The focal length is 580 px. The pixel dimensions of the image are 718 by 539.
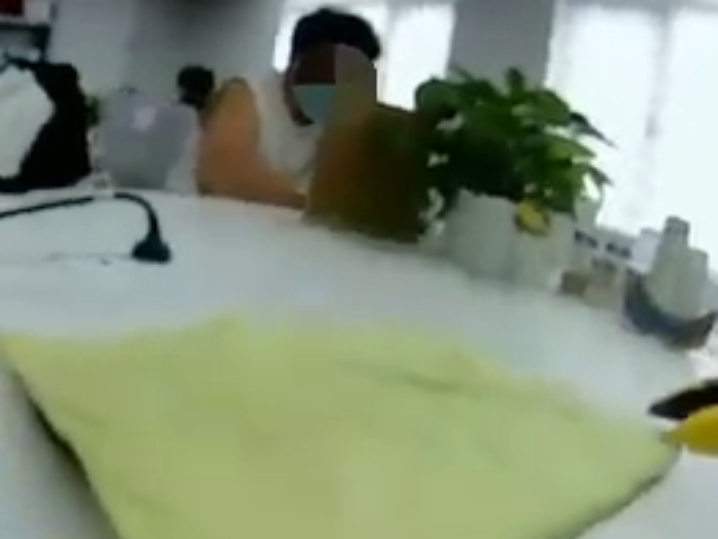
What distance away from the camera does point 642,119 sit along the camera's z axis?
2334 mm

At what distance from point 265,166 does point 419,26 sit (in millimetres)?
2468

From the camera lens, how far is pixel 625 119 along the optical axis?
2.39 metres

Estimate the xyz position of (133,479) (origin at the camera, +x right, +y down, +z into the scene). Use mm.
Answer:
(-69, 65, 159)

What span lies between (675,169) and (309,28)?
1.74m

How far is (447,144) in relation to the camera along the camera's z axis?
3.242 ft

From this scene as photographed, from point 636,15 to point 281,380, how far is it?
9.122 feet

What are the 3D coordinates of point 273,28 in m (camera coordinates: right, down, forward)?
(-0.582, -1.962, 4.341)

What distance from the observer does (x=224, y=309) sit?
15.49 inches

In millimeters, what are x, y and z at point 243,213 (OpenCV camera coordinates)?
(-197, -100, 983)

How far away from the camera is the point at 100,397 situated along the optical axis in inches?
8.24

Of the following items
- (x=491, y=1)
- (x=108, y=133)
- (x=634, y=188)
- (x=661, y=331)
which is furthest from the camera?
(x=491, y=1)

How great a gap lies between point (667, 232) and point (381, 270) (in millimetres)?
700

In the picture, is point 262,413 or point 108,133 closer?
point 262,413

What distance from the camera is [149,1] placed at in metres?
4.80

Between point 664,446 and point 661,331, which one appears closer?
point 664,446

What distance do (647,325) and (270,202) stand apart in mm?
799

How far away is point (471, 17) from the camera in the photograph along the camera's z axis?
2964 mm

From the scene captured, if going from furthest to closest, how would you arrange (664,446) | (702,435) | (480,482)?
1. (664,446)
2. (702,435)
3. (480,482)

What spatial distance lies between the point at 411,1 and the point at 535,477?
11.733ft

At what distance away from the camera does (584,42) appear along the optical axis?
8.269ft

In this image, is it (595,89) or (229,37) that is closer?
(595,89)

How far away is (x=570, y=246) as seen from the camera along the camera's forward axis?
1.03 meters
